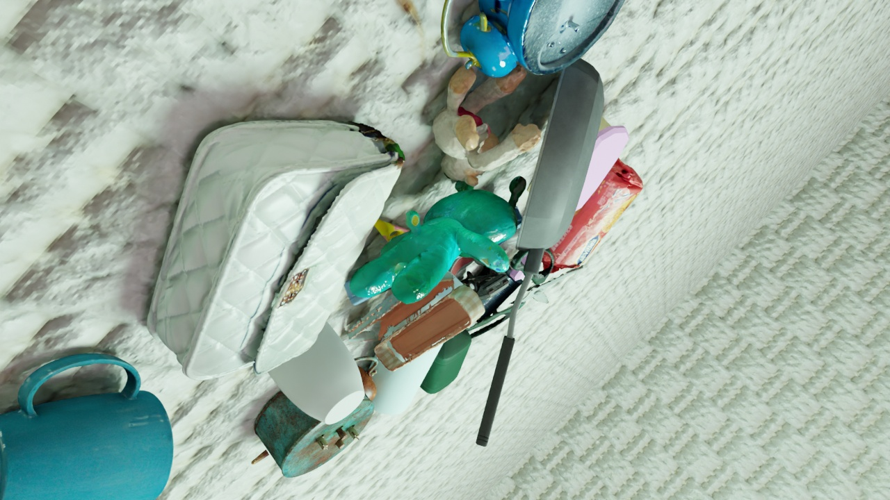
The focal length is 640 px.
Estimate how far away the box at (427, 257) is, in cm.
63.4
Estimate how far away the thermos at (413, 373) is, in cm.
73.1
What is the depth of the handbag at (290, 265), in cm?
44.3
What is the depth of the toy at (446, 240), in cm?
53.0
